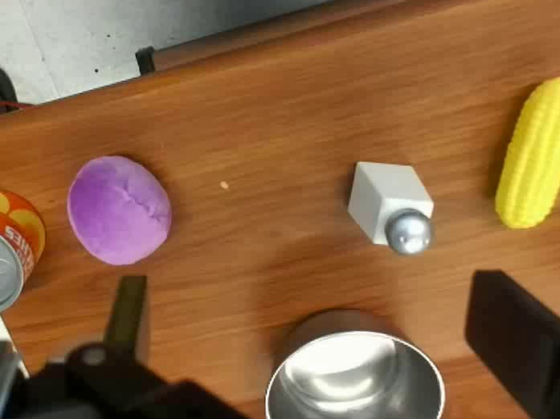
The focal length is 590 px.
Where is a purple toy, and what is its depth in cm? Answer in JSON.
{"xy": [118, 201], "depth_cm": 33.9}
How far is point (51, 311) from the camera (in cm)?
43.6
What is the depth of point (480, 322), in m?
0.16
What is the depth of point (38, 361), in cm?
45.5
